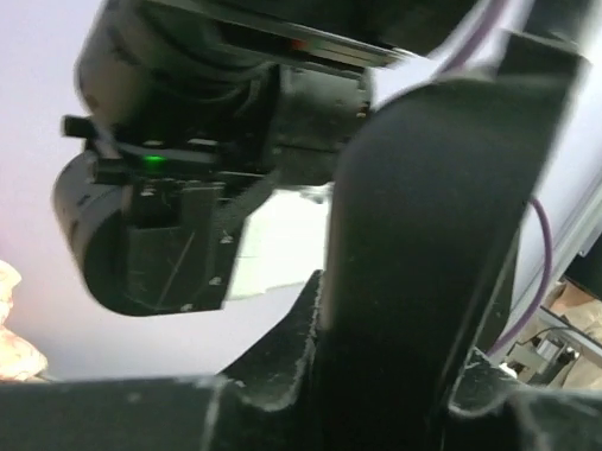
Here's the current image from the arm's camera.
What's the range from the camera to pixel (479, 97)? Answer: 6.7cm
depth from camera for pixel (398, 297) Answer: 7.2cm
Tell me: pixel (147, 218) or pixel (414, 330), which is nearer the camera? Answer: pixel (414, 330)
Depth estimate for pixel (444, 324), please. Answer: 7.0cm
